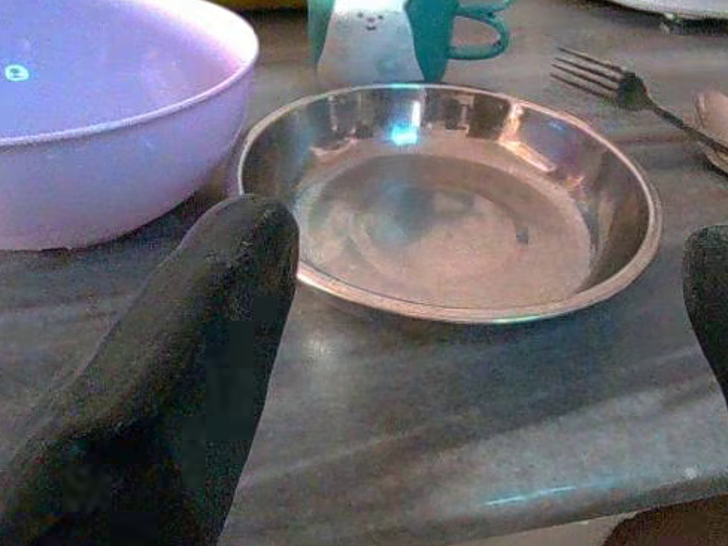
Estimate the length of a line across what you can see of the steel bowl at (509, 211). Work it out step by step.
Actual span ≈ 15.3 cm
Edges: (232, 176), (660, 230)
Span in pixels = √((660 - 232)² + (230 - 176)²) = 431 px
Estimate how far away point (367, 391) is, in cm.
17.6
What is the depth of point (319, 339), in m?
0.190
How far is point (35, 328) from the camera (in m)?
0.178
